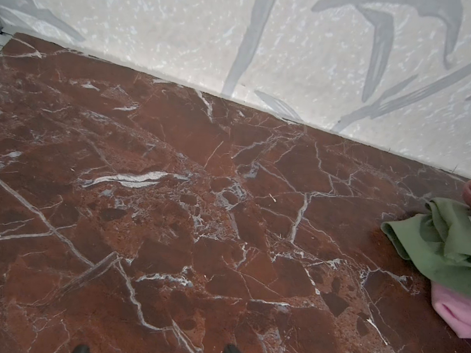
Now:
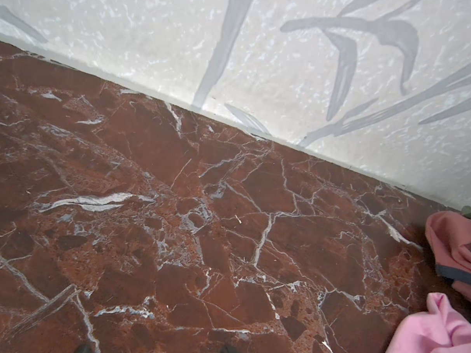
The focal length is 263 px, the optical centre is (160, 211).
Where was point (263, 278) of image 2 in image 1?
[301, 254]
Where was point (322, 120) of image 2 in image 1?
[358, 102]
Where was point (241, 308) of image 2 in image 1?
[279, 282]
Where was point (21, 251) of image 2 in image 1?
[68, 221]
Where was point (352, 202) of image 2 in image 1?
[393, 184]
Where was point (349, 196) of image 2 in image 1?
[389, 178]
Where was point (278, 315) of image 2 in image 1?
[319, 291]
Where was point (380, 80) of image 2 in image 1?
[420, 54]
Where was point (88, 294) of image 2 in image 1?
[129, 261]
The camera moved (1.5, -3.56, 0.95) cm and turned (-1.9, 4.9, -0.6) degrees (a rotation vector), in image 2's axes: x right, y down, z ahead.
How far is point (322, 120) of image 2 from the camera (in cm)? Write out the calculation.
Match in image 1: (358, 102)
Lens distortion: small, but non-square pixels can throw off triangulation
Depth by eye ≈ 43.0 cm
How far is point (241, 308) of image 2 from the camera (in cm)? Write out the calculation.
Match in image 1: (279, 282)
Lens distortion: small, but non-square pixels can throw off triangulation
Depth by eye ≈ 28.2 cm
